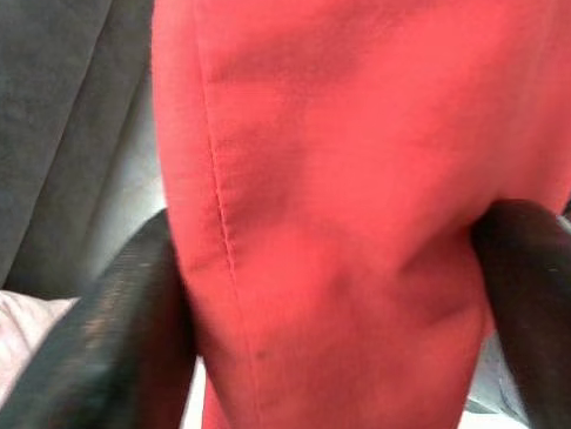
Q1. I need to know which of the spot at pixel (427, 2) and the spot at pixel (59, 79) is farther from the camera.
A1. The spot at pixel (59, 79)

Q2. Let me know the depth of the spot at pixel (227, 297).
A2. 71 millimetres

Q3. Looking at this photo, what's the depth of the spot at pixel (530, 187)?
A3. 93 millimetres

Q4. camera to the spot at pixel (504, 287) distance pls
A4. 77 millimetres

Q5. Which is farther from the spot the photo was taken from, the spot at pixel (284, 123) or the spot at pixel (13, 327)?
A5. The spot at pixel (13, 327)

Q6. Determine the distance from the spot at pixel (530, 187) to the spot at pixel (13, 327).
A6. 532 millimetres

Q7. Measure how far the spot at pixel (427, 2) and the spot at pixel (59, 79) are from each other.
A7. 589 millimetres

